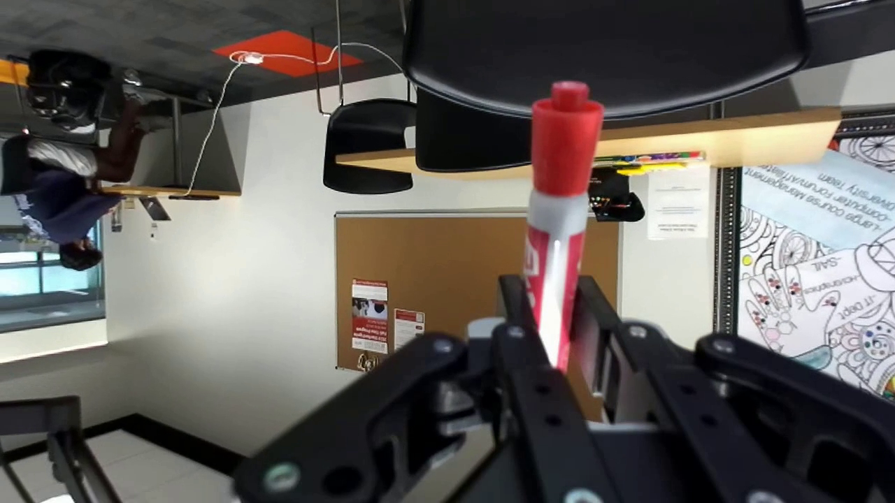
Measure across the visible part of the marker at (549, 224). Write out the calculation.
Real size ≈ 1.7 cm
Edge pixels: (526, 221), (586, 229)
Apparent size = √((586 − 526)² + (229 − 221)²) = 61 px
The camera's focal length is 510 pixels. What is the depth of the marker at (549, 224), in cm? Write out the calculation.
Distance from the camera = focal length × real size / apparent size = 510 × 1.7 / 61 = 14.2 cm
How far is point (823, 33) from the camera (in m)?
1.292
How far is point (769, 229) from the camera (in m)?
1.990
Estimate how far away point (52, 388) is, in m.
4.299
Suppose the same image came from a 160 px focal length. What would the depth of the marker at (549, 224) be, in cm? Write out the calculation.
Distance from the camera = focal length × real size / apparent size = 160 × 1.7 / 61 = 4.5 cm
